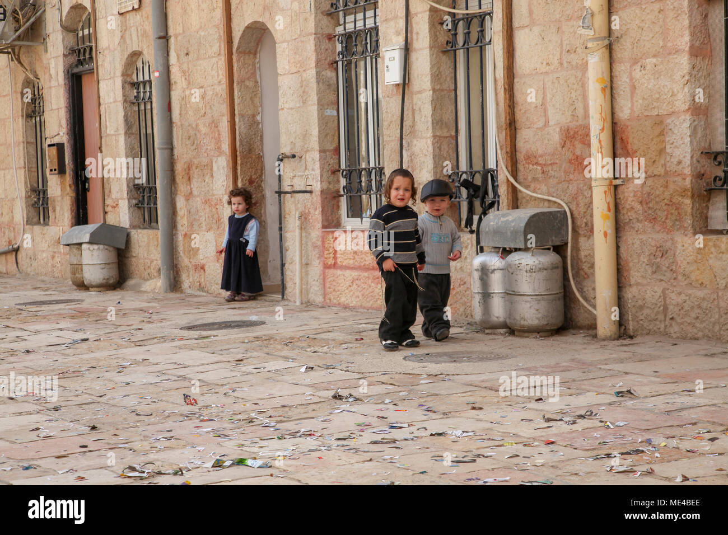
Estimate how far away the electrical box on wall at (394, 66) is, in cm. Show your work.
Opposite edges: (393, 45), (395, 84)
Physical size ≈ 36.4 cm
Apparent size = √((395 − 393)² + (84 − 45)²) = 39 px
Focal length ≈ 980 px
Depth = focal length × physical size ÷ apparent size = 980 × 36.4 ÷ 39 = 914.7 cm
